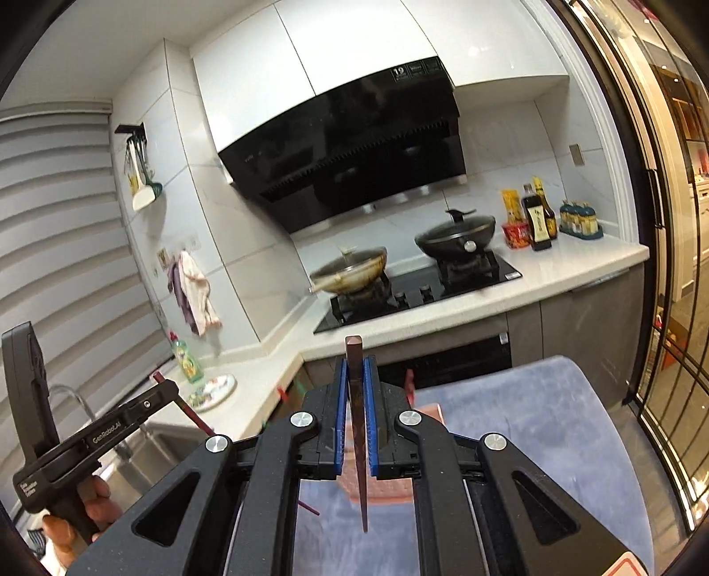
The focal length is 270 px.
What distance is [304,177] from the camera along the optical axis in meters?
1.060

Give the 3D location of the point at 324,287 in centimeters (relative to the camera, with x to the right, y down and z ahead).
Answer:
(-11.7, -3.7, 100.5)

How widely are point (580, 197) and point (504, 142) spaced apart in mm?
453

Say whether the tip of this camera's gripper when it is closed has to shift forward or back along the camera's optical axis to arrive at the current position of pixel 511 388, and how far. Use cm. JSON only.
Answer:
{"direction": "forward", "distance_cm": 34.0}

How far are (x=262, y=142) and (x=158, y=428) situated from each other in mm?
1090

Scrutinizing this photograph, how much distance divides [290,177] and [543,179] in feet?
3.933

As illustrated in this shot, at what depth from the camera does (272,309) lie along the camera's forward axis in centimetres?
107.8

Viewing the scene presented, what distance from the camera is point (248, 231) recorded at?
1042 mm

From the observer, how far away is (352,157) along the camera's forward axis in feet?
3.273

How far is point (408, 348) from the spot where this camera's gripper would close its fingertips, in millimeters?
735

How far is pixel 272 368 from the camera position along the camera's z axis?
837 millimetres

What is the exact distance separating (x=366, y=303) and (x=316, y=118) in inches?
28.59

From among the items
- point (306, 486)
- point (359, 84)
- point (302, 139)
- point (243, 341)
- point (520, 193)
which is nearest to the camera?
point (306, 486)

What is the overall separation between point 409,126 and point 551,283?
69.8 centimetres

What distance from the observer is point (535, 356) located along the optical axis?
2.519 feet

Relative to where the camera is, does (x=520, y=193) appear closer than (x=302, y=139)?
No

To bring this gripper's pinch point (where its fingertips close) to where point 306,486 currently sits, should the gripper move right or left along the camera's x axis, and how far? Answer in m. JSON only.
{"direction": "left", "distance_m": 0.098}

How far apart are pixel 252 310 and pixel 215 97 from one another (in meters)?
0.925

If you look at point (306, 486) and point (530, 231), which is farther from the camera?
point (530, 231)

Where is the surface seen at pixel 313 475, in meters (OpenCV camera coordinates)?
(-0.012, 0.049, 0.064)

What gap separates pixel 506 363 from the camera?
31.40 inches

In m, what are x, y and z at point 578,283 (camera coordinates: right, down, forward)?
(0.679, -0.043, 0.639)

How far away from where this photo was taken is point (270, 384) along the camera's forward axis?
0.743 meters

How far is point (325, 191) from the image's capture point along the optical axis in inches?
45.09

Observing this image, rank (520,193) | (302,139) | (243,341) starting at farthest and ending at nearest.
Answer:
(520,193)
(243,341)
(302,139)

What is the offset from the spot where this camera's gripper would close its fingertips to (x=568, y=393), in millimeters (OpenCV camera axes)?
(394, 142, 246)

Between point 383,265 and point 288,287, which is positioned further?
point 288,287
